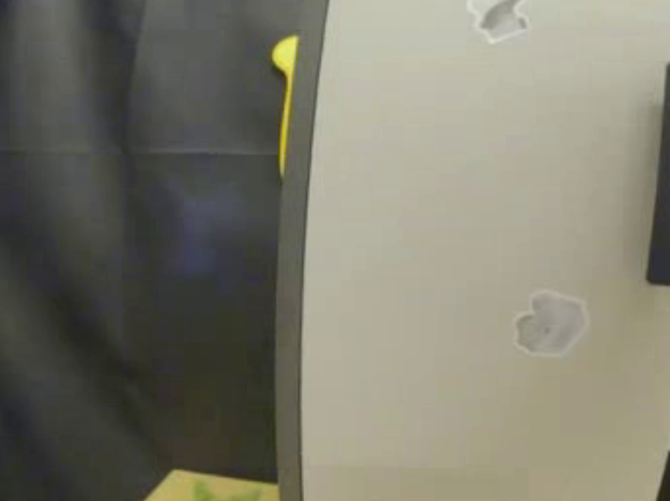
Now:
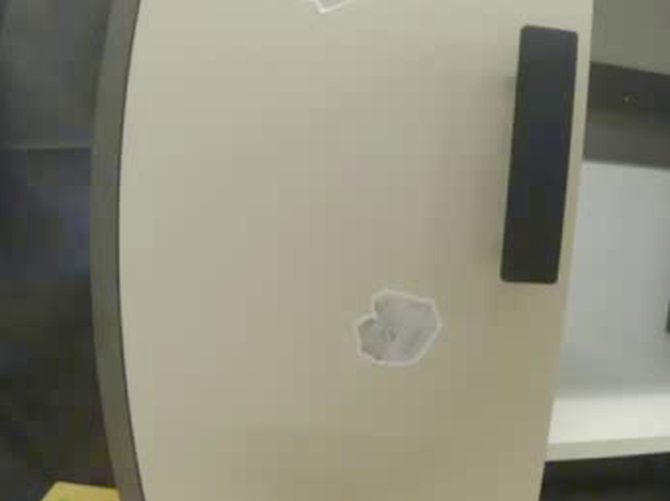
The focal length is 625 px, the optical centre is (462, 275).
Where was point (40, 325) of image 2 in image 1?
[174, 319]
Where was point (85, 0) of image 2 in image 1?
[223, 14]
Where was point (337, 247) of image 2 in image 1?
[504, 252]
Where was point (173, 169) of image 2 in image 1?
[358, 179]
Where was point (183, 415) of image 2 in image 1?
[350, 399]
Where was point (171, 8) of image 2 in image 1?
[354, 35]
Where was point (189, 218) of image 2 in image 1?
[371, 222]
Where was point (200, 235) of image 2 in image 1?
[381, 238]
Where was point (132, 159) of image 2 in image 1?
[319, 168]
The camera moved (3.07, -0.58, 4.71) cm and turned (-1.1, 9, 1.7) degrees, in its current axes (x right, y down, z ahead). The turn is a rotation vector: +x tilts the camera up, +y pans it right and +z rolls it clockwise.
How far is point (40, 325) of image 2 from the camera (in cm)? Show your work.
In image 1: (174, 319)
Lens distortion: too large to triangulate
Estimated depth ≈ 64.7 cm
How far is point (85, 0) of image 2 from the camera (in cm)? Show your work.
In image 1: (223, 14)
Lens distortion: too large to triangulate
Estimated depth ≈ 59.8 cm
